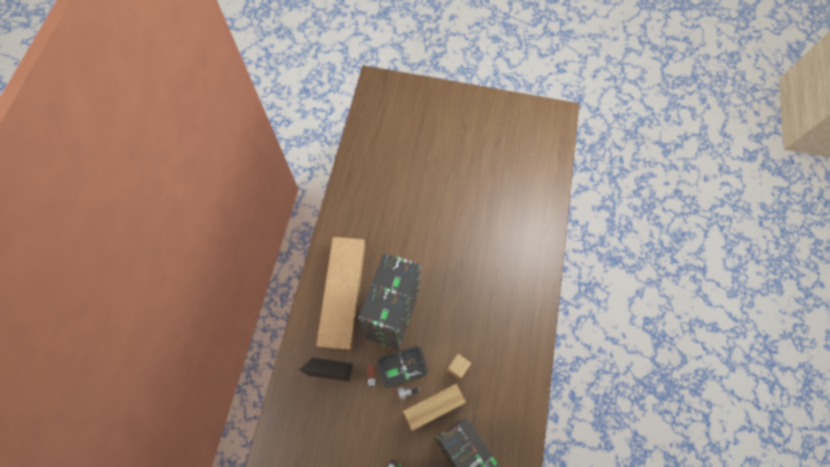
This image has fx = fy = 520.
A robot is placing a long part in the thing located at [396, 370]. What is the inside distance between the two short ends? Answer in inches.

3

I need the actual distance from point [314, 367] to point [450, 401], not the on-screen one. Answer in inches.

10

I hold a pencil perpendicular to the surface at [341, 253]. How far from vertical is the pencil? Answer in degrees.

0

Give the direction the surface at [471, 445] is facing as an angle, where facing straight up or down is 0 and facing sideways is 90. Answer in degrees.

0

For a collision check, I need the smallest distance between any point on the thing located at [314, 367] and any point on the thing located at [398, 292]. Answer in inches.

2

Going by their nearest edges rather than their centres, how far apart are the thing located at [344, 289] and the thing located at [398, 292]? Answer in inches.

1

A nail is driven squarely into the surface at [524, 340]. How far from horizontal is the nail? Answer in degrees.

90

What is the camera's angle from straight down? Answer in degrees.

21

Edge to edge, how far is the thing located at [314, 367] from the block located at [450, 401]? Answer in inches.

5

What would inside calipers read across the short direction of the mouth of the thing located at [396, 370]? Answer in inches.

2

